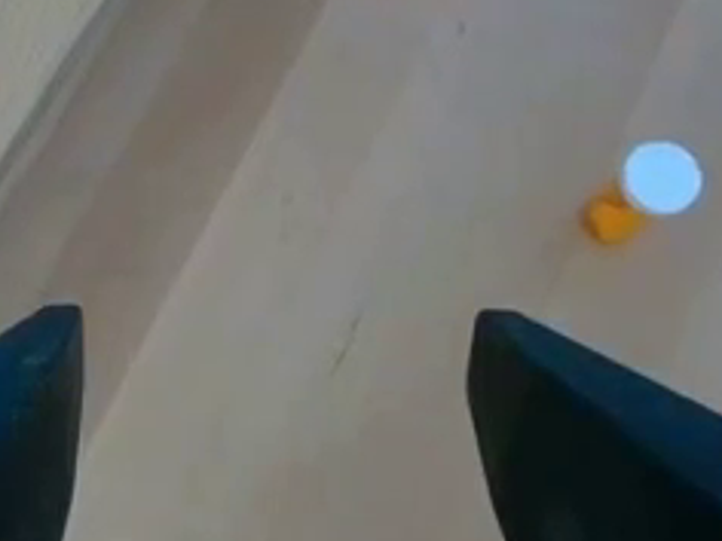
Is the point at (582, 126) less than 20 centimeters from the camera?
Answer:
no
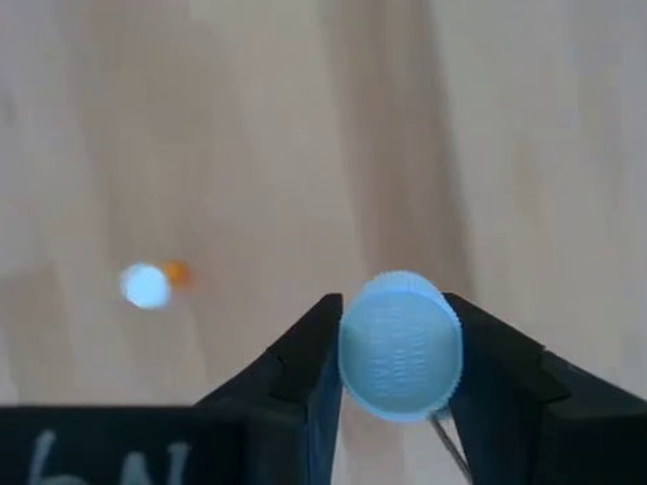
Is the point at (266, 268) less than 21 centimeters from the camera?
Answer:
no
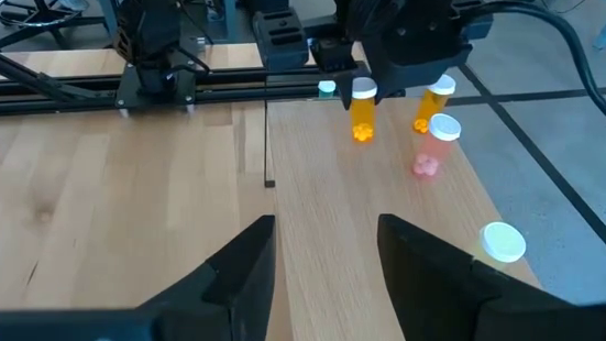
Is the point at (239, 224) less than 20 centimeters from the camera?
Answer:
no
